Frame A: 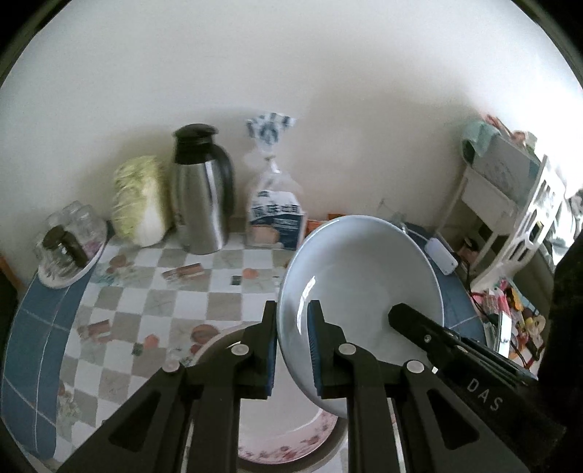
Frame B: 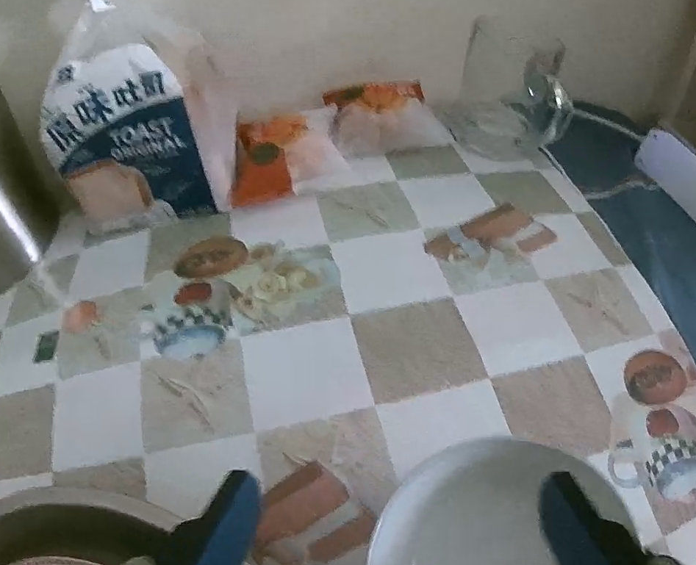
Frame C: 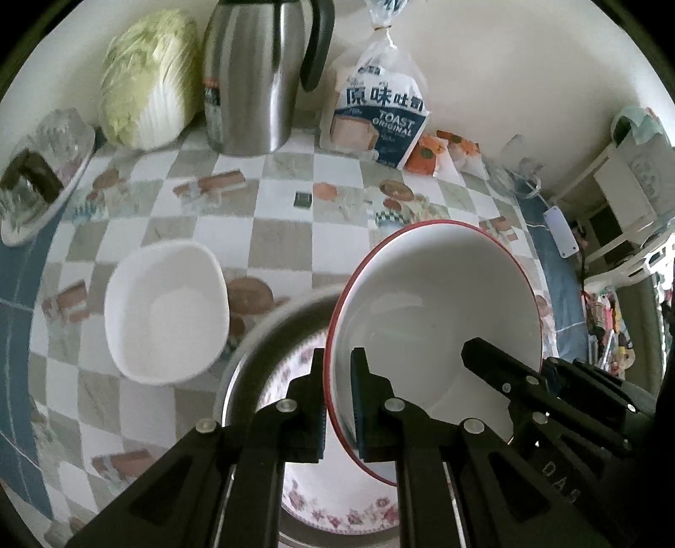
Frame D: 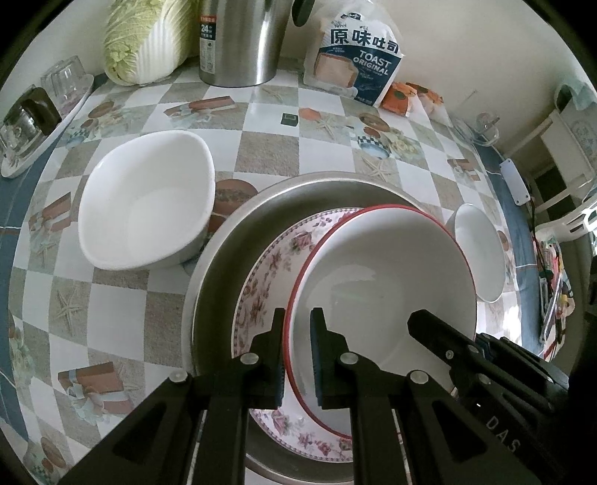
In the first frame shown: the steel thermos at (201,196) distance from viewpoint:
16.2 inches
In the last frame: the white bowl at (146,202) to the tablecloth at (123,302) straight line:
3.8 inches
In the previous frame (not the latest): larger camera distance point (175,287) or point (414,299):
Point (175,287)
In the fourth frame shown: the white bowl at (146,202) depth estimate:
7.2 inches
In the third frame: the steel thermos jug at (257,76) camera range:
8.0 inches
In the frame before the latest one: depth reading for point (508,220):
15.5 inches
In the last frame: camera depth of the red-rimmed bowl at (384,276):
5.9 inches
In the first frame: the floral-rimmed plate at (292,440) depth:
7.9 inches
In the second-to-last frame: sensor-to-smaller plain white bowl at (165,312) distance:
8.4 inches
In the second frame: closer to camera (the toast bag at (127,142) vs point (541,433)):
Point (541,433)
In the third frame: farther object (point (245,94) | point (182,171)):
Point (182,171)
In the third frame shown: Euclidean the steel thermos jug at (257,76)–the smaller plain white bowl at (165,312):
10.7 inches
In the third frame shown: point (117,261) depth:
8.5 inches
